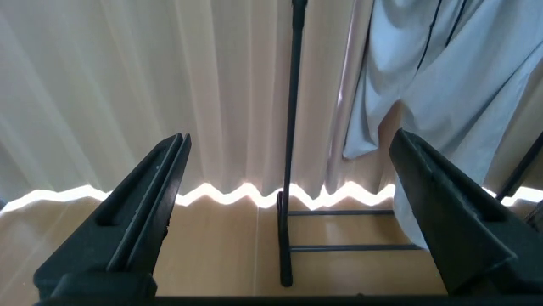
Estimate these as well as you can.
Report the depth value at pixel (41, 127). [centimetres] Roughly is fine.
The distance from the camera to pixel (41, 127) comes out to 96 centimetres.

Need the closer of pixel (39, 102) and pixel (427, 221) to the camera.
Measured from the camera, the closer of pixel (39, 102) and pixel (427, 221) is pixel (427, 221).

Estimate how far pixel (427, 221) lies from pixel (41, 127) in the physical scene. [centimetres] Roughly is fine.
In the real scene, pixel (41, 127) and pixel (427, 221) are separated by 120 centimetres, point to point.

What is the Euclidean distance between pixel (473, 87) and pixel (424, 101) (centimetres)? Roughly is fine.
Measured in 3D, the distance from pixel (473, 87) to pixel (424, 101) is 10 centimetres.

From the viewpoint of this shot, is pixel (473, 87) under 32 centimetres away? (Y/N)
N

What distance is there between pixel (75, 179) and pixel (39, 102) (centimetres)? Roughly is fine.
Going straight from pixel (75, 179) to pixel (39, 102) covers 36 centimetres.

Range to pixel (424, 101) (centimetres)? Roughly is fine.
The distance between the lens and pixel (424, 101) is 63 centimetres.

